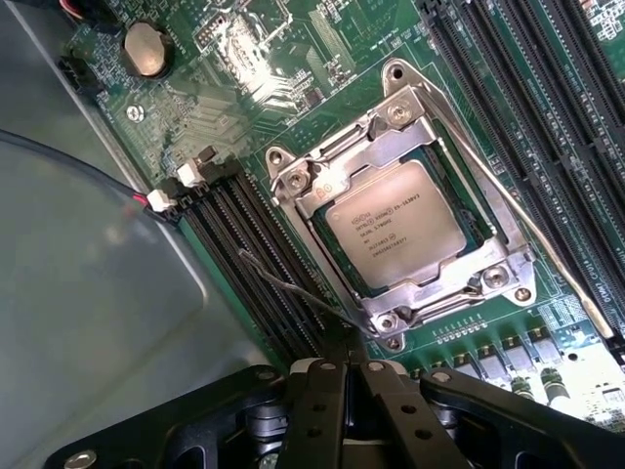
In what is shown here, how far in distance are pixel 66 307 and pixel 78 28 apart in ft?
0.413

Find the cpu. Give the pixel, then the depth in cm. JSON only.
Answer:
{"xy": [394, 228], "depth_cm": 14.6}

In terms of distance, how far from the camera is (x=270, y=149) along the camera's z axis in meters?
0.159

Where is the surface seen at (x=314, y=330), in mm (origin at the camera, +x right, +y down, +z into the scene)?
(1, 43, 179)

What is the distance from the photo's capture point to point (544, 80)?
121 mm

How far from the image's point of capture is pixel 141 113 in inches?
6.81

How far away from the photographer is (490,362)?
0.153 metres

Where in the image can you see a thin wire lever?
[290, 287]

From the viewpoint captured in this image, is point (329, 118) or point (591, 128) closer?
point (591, 128)

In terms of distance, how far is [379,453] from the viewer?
3.12 inches

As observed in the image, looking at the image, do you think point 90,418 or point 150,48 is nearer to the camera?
point 90,418

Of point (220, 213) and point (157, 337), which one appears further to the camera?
point (220, 213)

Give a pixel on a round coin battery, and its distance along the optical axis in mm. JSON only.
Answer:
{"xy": [145, 50], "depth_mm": 158}

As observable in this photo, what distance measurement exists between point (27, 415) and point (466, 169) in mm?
157

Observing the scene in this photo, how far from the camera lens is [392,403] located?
90 millimetres

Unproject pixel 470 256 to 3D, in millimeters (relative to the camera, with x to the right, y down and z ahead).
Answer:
(58, 6, 140)

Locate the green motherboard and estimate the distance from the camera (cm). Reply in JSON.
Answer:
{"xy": [244, 88], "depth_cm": 15.5}

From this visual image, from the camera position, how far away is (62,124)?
0.162m

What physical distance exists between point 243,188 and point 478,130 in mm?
94

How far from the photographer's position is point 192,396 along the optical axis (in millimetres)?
96

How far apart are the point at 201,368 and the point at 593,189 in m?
0.163
